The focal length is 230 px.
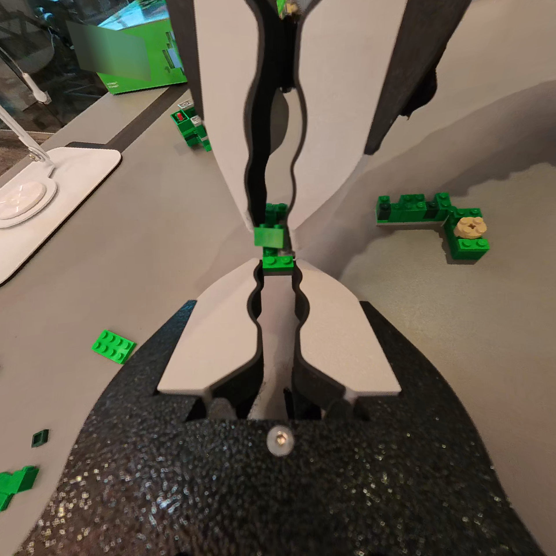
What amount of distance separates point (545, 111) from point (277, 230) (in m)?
0.302

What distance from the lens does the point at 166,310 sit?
18.5cm

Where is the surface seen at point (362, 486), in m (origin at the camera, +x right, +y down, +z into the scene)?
(0.016, 0.039, 0.043)

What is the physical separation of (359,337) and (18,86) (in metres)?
4.025

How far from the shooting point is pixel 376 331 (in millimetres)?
82

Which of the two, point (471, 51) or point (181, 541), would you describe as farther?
point (471, 51)

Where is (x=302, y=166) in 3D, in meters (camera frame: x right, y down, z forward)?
(0.009, -0.042, 0.089)

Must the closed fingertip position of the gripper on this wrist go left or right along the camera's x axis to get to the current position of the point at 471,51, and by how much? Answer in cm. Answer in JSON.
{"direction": "right", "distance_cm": 24.1}

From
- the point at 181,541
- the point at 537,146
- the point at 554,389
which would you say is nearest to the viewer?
the point at 181,541

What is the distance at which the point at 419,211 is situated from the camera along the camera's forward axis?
171 millimetres

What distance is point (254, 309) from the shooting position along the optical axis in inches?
3.91

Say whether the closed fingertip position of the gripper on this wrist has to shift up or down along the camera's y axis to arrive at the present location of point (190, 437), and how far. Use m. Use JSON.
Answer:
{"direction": "down", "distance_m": 0.043}

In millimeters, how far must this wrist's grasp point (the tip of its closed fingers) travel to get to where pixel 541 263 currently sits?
172

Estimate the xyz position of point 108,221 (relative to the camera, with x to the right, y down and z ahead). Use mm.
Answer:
(-185, -62, 255)

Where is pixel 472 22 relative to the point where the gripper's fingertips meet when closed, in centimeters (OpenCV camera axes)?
(27.4, -35.0, 18.4)

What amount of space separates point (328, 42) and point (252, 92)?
0.097 feet

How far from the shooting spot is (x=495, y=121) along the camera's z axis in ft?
0.733

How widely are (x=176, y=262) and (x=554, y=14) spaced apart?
55.8cm

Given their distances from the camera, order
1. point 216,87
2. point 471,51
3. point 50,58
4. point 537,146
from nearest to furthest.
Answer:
point 216,87 < point 537,146 < point 471,51 < point 50,58

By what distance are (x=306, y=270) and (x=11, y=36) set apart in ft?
11.852

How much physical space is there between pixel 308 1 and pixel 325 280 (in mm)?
101

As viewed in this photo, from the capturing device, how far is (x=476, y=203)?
18.3 centimetres

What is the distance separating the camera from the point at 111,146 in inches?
13.43

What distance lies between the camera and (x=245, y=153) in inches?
3.85

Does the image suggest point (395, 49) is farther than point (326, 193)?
No

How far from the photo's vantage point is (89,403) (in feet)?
0.523

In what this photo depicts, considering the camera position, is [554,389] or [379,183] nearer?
[554,389]
